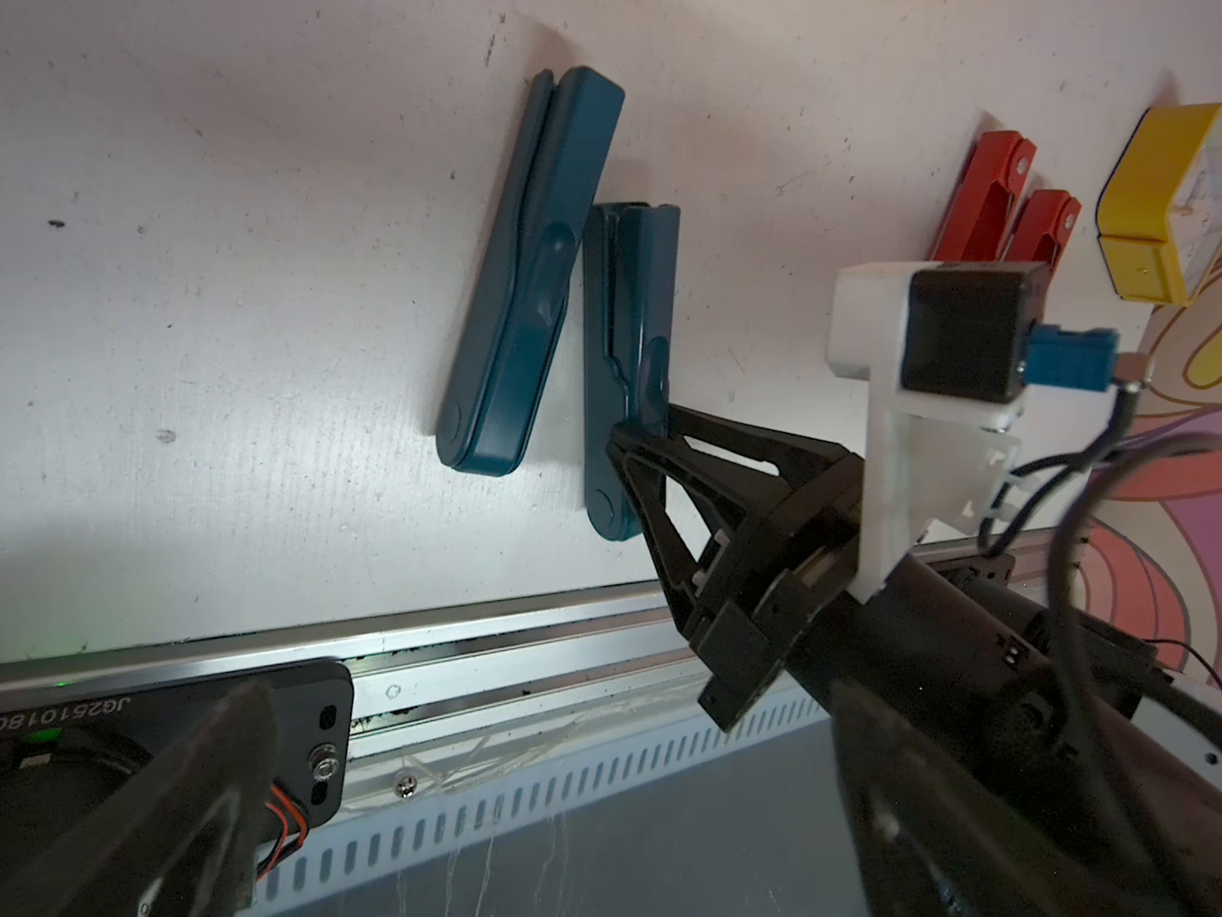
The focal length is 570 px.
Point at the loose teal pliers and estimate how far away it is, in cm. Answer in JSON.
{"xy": [534, 265], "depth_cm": 20.1}
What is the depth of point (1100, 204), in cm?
45.0
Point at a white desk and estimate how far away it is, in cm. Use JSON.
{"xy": [78, 248], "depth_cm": 16.5}
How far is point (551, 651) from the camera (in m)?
0.294
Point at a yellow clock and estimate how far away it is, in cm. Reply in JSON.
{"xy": [1159, 202], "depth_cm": 42.4}
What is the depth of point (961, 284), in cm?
14.5
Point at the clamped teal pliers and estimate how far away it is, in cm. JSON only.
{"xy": [628, 309], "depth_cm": 23.0}
